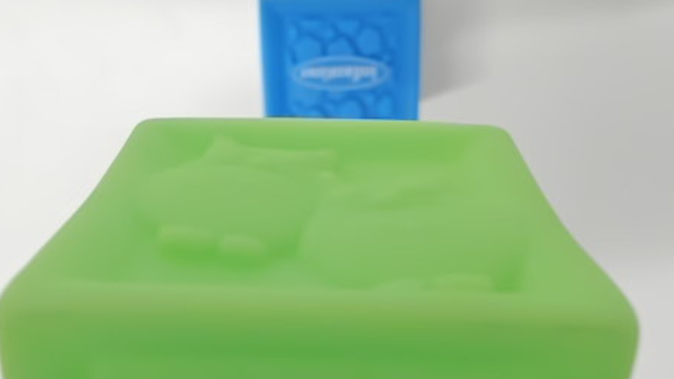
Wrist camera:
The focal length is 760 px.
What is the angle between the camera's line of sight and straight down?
21°
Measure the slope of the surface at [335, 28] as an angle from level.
1°
